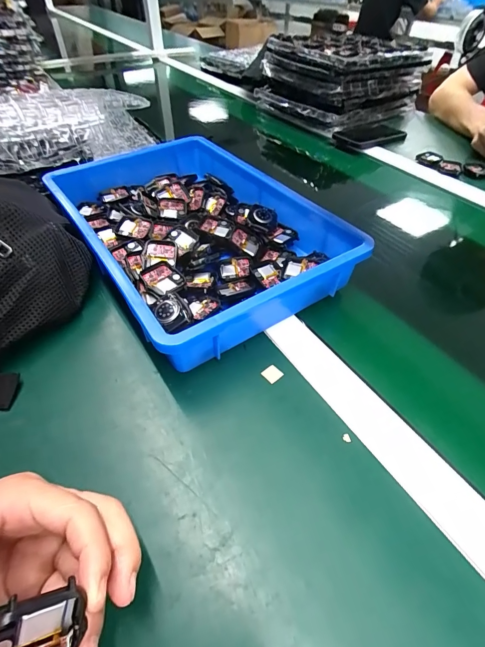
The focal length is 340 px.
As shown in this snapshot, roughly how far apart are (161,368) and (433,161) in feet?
2.073

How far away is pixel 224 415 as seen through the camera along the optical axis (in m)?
0.295

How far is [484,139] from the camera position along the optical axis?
25.34 inches

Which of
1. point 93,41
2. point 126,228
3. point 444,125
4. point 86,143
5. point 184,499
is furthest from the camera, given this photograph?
point 93,41

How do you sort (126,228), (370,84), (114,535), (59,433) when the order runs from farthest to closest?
(370,84)
(126,228)
(59,433)
(114,535)

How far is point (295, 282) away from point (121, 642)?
278 millimetres

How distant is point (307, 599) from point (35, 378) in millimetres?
284

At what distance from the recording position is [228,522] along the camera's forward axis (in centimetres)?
23.7

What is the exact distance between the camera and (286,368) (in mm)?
326

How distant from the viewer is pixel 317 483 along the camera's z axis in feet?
0.830

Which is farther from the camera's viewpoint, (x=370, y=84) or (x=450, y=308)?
(x=450, y=308)

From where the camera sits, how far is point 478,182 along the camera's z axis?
0.598 m

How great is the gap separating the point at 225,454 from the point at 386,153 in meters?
0.677

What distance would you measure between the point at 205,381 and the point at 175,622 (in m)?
0.168

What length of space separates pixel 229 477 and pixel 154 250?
25.4 centimetres

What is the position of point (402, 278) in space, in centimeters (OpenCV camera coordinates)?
(46.8, -13.1, 100.0)

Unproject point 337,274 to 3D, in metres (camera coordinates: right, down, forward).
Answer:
(0.097, -0.050, 0.348)

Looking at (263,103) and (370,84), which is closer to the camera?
(370,84)

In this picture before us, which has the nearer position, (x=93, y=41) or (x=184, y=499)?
(x=184, y=499)

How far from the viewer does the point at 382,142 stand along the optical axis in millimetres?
705

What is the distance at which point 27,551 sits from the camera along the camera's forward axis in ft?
0.649

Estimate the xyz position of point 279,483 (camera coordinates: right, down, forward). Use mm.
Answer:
(28, 119, 255)

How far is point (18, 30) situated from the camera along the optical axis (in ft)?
2.451
